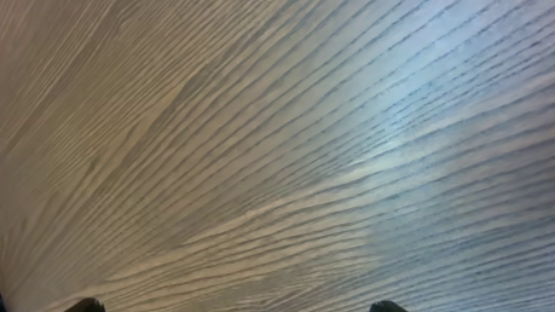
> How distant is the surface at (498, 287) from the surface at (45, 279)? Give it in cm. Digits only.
51.2
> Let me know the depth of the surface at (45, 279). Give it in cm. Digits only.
48.6
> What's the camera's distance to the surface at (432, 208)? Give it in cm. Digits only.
25.5
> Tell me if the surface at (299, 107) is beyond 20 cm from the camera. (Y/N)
Y
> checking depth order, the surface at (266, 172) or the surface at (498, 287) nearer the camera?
surface at (498, 287)
